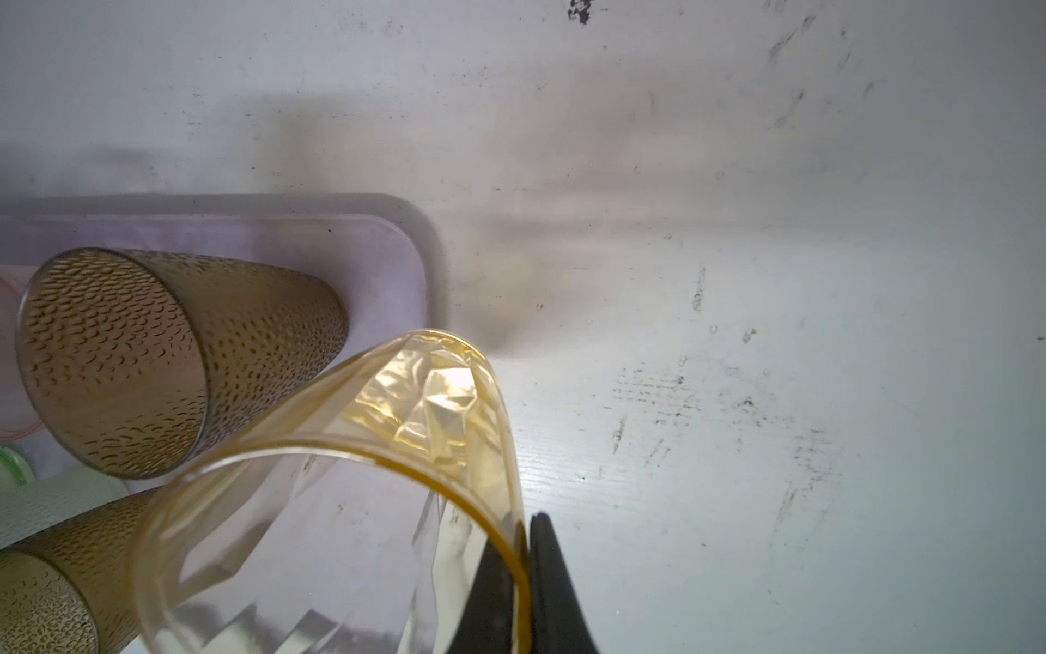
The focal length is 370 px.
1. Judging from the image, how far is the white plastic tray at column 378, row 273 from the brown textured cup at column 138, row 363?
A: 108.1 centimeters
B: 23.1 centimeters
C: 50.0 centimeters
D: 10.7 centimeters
D
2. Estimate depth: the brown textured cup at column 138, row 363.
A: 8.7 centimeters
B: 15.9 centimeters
B
